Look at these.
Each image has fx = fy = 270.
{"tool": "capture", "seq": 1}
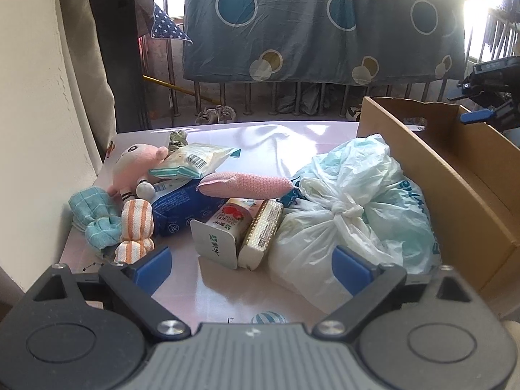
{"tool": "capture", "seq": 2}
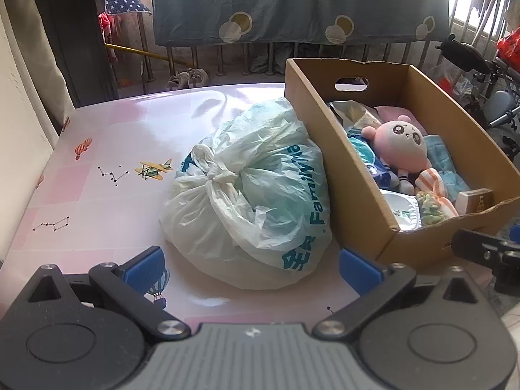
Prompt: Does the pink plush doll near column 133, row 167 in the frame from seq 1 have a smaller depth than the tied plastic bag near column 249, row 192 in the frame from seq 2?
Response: No

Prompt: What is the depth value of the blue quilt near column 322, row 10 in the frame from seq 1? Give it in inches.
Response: 46.0 in

